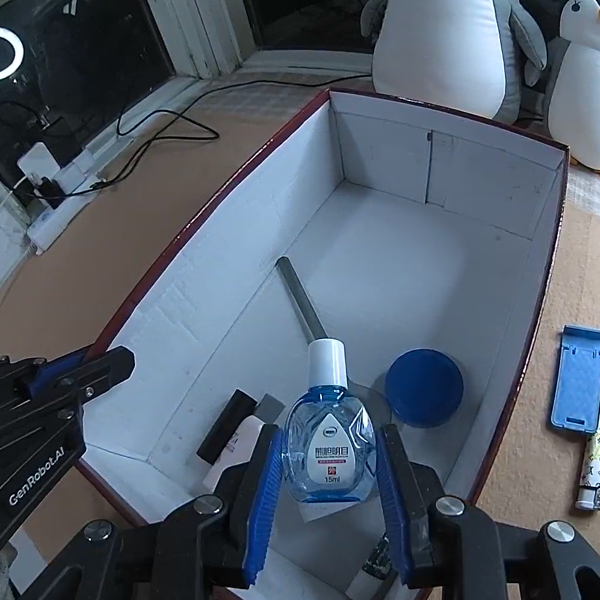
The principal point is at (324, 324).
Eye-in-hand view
Report x, y, z in centimetres for the small blue eye-drop bottle, relative to the camera, with axes x right, y down, z forward.
(0.1, 3.1, 11.2)
